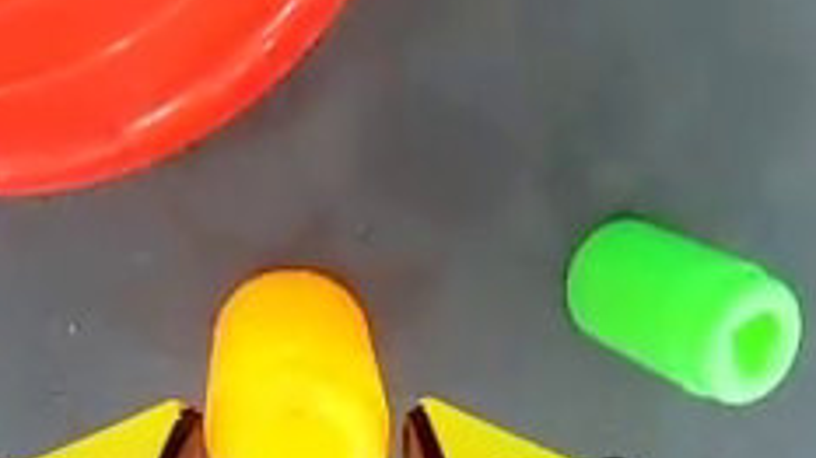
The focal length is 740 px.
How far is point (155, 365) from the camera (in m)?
0.15
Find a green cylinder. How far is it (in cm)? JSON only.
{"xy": [684, 305], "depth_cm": 11.4}
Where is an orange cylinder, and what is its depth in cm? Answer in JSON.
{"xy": [302, 386], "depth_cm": 10.1}
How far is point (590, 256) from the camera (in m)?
0.15
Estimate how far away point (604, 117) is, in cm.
15.7
